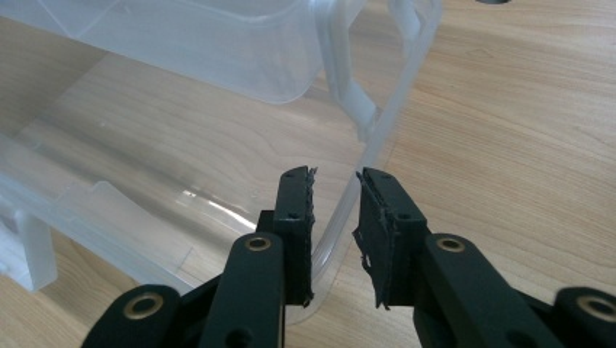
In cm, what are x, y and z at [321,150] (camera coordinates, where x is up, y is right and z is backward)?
(1.8, 1.1, -23.8)

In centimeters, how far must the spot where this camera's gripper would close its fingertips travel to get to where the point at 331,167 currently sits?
11.8

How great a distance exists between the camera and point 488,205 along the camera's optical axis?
0.204 m

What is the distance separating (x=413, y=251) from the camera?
77 millimetres

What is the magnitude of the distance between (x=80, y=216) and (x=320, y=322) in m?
0.188

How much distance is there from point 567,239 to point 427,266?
17.7 centimetres

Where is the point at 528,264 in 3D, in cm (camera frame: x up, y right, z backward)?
(-5.3, 12.9, -18.3)

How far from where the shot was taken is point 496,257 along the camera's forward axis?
187 millimetres

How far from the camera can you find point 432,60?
0.903 ft

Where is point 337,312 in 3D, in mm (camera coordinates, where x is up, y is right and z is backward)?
(-80, 17, -181)

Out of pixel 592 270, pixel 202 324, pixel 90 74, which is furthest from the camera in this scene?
pixel 90 74

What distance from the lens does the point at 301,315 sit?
0.183 m

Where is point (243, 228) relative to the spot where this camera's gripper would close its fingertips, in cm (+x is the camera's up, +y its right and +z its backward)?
(-3.0, -5.2, -10.0)

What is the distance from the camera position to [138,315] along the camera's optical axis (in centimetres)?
5.5

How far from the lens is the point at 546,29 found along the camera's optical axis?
11.00 inches

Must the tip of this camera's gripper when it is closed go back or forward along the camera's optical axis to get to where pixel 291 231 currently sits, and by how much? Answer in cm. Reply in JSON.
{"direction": "back", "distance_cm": 3.4}

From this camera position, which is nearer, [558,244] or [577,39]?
[558,244]

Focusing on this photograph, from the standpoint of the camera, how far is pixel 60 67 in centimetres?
32.4

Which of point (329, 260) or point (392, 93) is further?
point (392, 93)

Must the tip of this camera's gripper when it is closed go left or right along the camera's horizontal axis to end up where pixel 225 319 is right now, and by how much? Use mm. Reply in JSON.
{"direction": "left", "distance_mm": 22}

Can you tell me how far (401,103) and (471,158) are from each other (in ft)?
0.225

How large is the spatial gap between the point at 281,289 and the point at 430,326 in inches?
1.37

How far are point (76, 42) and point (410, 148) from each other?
14.52 inches

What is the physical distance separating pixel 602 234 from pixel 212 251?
0.239 metres

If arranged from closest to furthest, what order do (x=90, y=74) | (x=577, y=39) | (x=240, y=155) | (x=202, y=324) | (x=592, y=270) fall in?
(x=202, y=324), (x=592, y=270), (x=240, y=155), (x=577, y=39), (x=90, y=74)

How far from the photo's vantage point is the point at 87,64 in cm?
32.1
